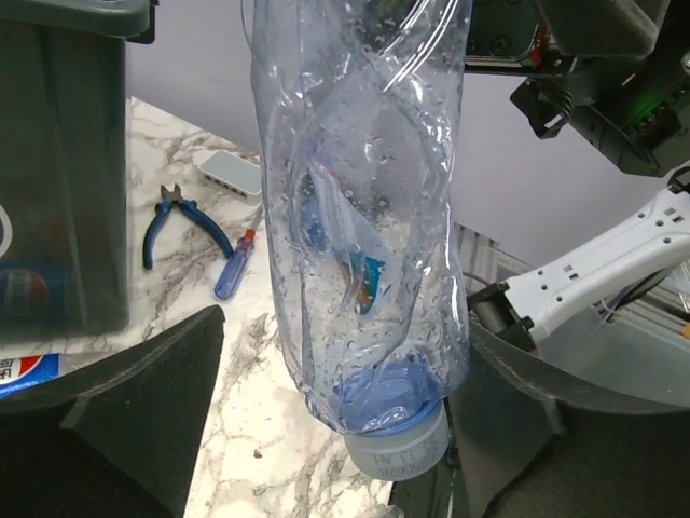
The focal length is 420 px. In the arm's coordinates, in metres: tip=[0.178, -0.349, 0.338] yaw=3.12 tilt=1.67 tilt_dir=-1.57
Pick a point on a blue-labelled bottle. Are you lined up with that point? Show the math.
Blue-labelled bottle: at (358, 83)
Spot straight below the gripper: below the picture
Offset right in the picture: about -0.017 m
Offset up in the picture: about -0.017 m, ignoring height (the point only appears above the landing spot because of the viewpoint)
Picture right, in the arm's axes = (cos(yaw), sin(yaw)) = (cos(3.12), sin(3.12)) = (-1.000, 0.022)
Picture up, in the arm's axes = (-sin(yaw), cos(yaw)) = (-0.022, -1.000)
Move = offset right * picture right + offset up * picture up = -0.017 * (-1.000, 0.022) + (-0.017) * (-0.022, -1.000) = (0.017, 0.017) m
Target = tip + move = (0.178, -0.349) + (0.017, 0.017) = (0.195, -0.332) m
Distance to move = sqrt(0.017^2 + 0.017^2) = 0.024 m
Lined up (within 0.02 m)? 0.024 >= 0.02, so no
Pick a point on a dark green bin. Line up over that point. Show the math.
Dark green bin: at (63, 94)
Spot straight below the gripper: below the picture
Offset right in the picture: about -0.152 m
Offset up in the picture: about 0.142 m
Picture right, in the arm's axes = (cos(yaw), sin(yaw)) = (cos(3.12), sin(3.12)) = (-1.000, 0.022)
Picture up, in the arm's axes = (-sin(yaw), cos(yaw)) = (-0.022, -1.000)
Move = offset right * picture right + offset up * picture up = -0.152 * (-1.000, 0.022) + 0.142 * (-0.022, -1.000) = (0.149, -0.145) m
Target = tip + move = (0.178, -0.349) + (0.149, -0.145) = (0.327, -0.494) m
Distance to move = sqrt(0.149^2 + (-0.145)^2) = 0.208 m
Lined up before moving (within 0.02 m)? 0.208 >= 0.02, so no
